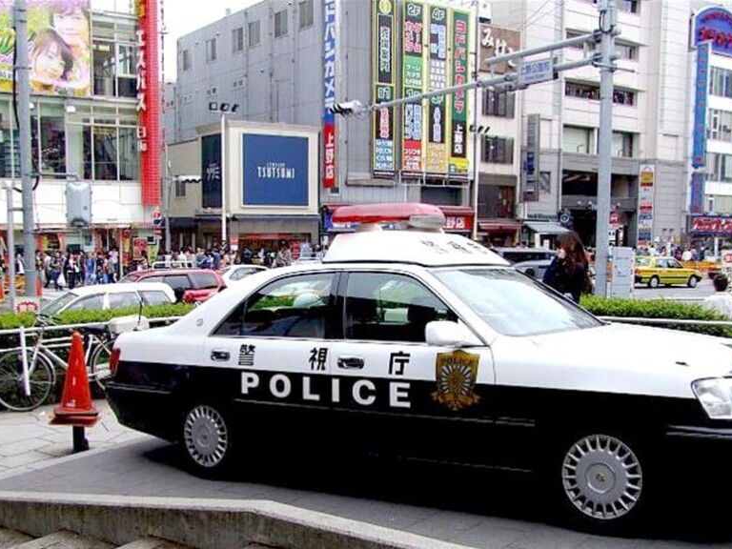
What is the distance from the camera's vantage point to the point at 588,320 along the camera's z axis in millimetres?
5404

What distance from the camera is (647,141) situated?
1976 inches

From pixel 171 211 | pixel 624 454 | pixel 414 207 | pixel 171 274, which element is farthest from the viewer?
pixel 171 211

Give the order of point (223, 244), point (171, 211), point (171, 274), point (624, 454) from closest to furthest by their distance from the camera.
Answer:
1. point (624, 454)
2. point (171, 274)
3. point (223, 244)
4. point (171, 211)

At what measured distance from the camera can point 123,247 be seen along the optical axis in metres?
33.9

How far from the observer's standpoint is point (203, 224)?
37763mm

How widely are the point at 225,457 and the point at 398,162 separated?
3348 centimetres

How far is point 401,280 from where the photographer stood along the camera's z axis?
5.05 m

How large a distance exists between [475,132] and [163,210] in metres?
16.8

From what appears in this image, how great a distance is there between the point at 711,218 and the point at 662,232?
4.51 m

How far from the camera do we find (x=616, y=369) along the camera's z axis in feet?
13.7

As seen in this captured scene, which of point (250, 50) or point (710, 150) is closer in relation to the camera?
point (250, 50)

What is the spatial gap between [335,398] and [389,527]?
973 mm

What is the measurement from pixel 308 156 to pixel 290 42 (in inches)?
266

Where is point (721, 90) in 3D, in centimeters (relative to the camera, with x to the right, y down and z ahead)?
(2442, -1265, 5142)

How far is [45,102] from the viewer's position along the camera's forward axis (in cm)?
3185

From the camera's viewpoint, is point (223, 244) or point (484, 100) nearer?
point (223, 244)

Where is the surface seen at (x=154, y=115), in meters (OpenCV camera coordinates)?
(-9.23, -6.94, 33.19)

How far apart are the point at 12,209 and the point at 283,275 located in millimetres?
11636

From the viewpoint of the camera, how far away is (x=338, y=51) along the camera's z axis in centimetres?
3621

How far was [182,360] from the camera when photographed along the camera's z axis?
5.77 metres

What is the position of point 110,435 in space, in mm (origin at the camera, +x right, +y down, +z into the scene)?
(-2529, 1588, 7511)

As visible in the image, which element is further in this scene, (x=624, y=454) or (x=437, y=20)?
(x=437, y=20)
